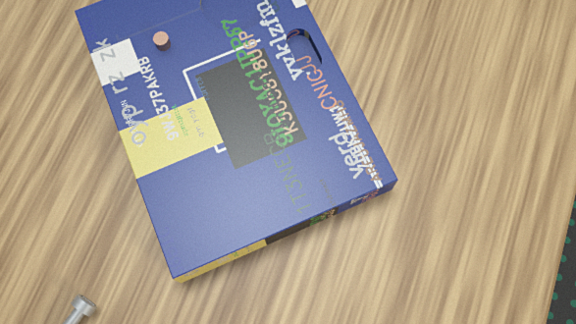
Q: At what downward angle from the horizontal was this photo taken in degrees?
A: 74 deg
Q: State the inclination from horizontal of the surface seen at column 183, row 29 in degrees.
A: 0 deg
